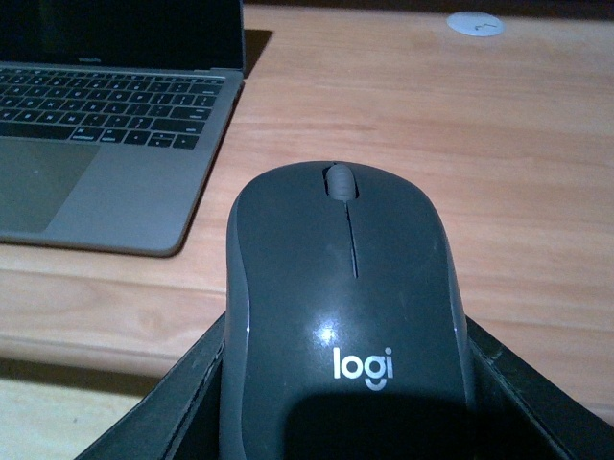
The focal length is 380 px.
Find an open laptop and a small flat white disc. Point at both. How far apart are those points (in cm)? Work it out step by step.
Open laptop: pixel (106, 144), depth ≈ 28.0 cm
Small flat white disc: pixel (475, 23), depth ≈ 44.3 cm
Offset in the image plane ≈ 38.9 cm
Depth offset = 44.3 - 28.0 = 16.3 cm
Straight-line distance = sqrt(offset in the image plane^2 + depth offset^2) = sqrt(38.9^2 + 16.3^2) = 42.2 cm
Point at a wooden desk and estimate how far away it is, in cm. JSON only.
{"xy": [480, 163], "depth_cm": 28.4}
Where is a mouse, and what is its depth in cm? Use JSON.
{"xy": [345, 288], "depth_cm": 7.9}
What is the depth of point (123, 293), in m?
0.212
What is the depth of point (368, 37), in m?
0.418
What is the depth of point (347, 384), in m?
0.070
